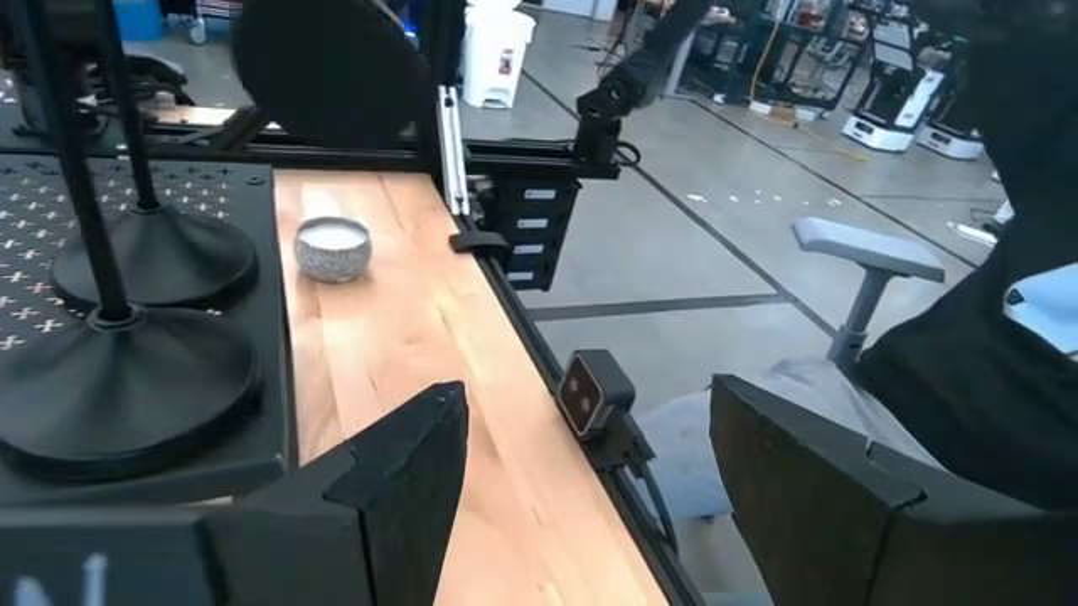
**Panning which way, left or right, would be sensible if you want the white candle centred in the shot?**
Left.

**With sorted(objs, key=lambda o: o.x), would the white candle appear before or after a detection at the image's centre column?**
Before.

